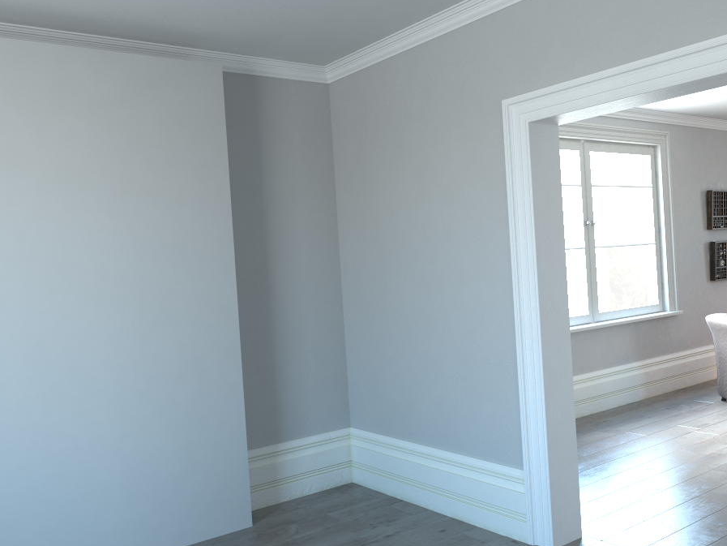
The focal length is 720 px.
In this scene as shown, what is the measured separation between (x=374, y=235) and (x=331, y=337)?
76 cm

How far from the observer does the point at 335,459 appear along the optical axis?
4689 mm

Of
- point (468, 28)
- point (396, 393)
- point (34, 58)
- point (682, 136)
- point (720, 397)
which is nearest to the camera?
point (34, 58)

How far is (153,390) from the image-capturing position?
373 cm

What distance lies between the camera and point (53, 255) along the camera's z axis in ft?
11.3

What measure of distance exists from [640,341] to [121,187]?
5.15 meters

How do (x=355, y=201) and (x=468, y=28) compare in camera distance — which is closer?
(x=468, y=28)

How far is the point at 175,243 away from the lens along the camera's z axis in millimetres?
3827

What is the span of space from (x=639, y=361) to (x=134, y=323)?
16.3 feet

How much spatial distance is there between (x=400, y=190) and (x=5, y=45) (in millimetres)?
2181

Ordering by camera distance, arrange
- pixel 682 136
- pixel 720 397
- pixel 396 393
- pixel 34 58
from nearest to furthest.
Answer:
pixel 34 58 < pixel 396 393 < pixel 720 397 < pixel 682 136

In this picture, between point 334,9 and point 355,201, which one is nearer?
point 334,9

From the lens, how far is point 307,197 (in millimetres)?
4663

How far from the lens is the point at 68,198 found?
3.51m

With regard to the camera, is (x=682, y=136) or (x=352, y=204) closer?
(x=352, y=204)

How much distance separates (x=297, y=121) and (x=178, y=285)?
1432 millimetres

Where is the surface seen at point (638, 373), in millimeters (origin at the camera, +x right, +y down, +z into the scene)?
(2581, 945, 6773)

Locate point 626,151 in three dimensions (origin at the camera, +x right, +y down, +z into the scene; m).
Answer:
(2.50, -1.16, 6.87)

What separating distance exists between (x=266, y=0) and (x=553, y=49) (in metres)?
1.38

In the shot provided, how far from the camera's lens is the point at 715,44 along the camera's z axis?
2703 mm

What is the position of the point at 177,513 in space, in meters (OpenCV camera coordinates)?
(-0.99, 1.27, 3.79)

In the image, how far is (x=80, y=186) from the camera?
3542mm

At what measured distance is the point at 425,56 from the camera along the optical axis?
13.2 ft
